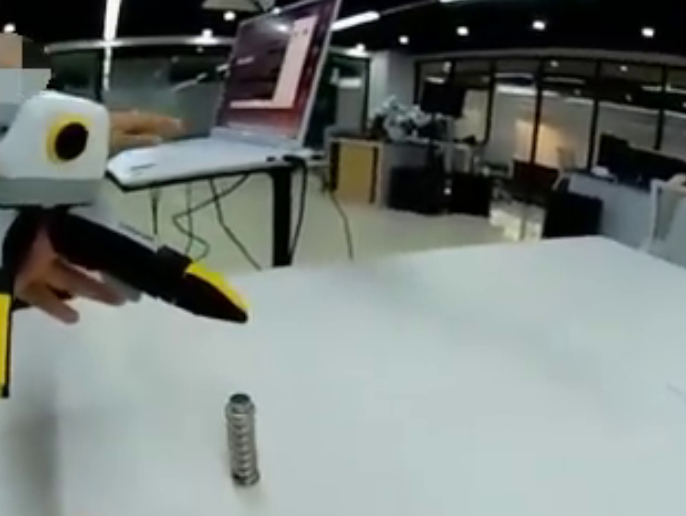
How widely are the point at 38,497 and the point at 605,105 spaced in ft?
19.756

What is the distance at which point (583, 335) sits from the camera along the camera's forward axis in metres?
0.483

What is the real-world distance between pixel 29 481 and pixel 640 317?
699 mm

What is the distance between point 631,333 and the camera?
497 mm

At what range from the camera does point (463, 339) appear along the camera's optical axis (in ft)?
1.494

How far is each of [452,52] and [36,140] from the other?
6.230m

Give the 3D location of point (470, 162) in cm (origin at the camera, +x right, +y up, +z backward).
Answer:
(153.9, 118.8, -550.7)

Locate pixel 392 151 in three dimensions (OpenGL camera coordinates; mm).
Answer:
(588, 1264, -5436)

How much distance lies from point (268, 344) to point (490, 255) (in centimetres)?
48.3

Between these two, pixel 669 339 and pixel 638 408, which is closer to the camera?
pixel 638 408

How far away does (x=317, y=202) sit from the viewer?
538.2cm

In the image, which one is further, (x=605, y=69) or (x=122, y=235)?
(x=605, y=69)

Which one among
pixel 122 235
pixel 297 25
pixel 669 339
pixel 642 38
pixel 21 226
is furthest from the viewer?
pixel 642 38

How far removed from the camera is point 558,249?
878 millimetres

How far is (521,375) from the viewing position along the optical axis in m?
0.387

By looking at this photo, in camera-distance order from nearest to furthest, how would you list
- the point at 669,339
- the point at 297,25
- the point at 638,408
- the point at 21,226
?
the point at 21,226 < the point at 638,408 < the point at 669,339 < the point at 297,25

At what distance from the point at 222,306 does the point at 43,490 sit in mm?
161

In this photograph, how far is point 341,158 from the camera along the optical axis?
5.541 meters

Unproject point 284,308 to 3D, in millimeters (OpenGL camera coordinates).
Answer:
(-64, -55, -505)

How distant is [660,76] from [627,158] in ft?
4.280

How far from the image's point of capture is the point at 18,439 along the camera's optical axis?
25.4 centimetres

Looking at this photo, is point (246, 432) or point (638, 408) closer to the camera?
point (246, 432)

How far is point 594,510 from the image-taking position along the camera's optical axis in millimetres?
225
